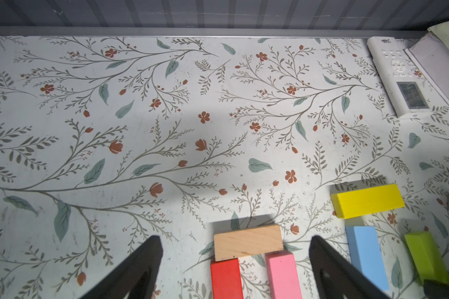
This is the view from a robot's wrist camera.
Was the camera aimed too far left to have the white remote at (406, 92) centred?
yes
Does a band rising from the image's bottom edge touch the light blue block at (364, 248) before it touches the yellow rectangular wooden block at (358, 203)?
yes
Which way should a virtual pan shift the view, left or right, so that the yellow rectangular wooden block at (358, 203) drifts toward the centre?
right
